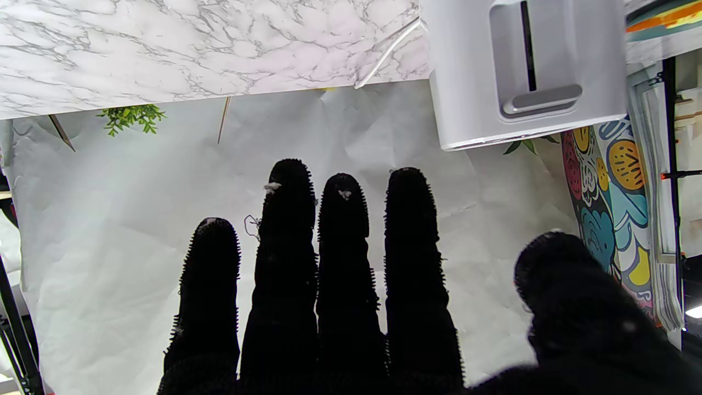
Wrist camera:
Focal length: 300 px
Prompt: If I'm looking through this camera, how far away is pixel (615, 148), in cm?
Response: Pixel (615, 148) sits about 110 cm away.

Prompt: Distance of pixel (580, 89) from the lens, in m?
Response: Depth: 0.20 m.

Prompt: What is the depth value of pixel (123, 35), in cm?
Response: Looks like 31 cm.

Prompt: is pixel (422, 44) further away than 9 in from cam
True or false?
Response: True

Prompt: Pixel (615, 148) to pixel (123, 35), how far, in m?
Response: Best guess: 1.47 m.

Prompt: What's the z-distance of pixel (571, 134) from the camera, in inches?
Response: 42 in, roughly.

